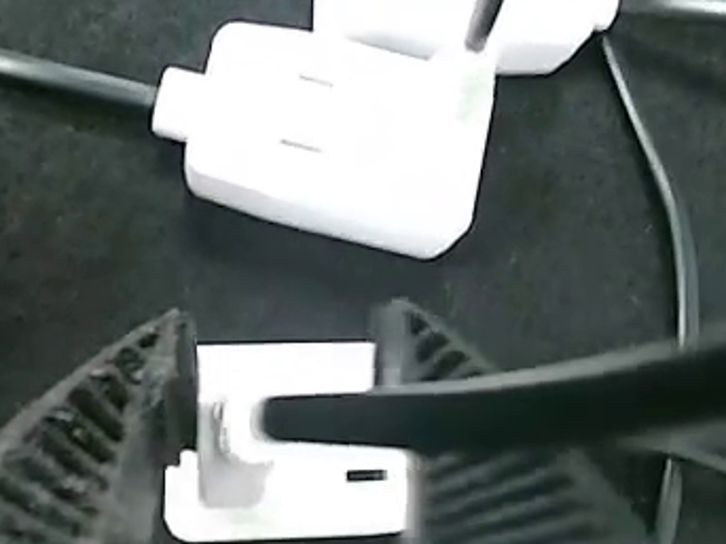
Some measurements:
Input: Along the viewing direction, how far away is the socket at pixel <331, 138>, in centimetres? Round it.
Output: It's roughly 15cm from the lens.
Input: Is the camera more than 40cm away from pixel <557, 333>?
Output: no
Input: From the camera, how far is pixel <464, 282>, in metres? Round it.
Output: 0.18m from the camera.
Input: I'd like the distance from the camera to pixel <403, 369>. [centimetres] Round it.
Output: Close to 12cm.
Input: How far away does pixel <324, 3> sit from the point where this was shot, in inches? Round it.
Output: Estimated at 7in.
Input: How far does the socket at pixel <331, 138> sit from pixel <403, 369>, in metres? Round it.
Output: Straight line: 0.05m.
